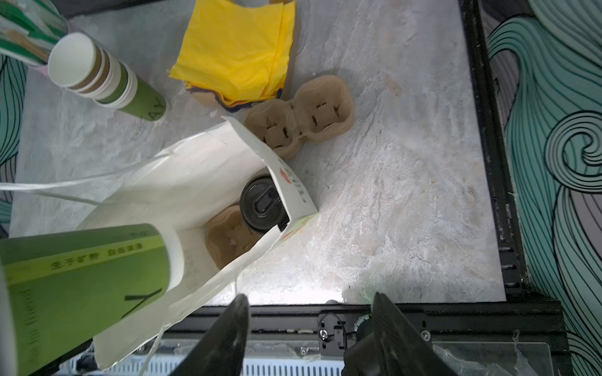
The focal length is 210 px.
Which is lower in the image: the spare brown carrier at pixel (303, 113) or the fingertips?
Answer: The fingertips are lower in the image.
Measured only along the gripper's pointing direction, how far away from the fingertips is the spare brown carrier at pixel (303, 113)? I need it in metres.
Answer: Still 0.362 metres.
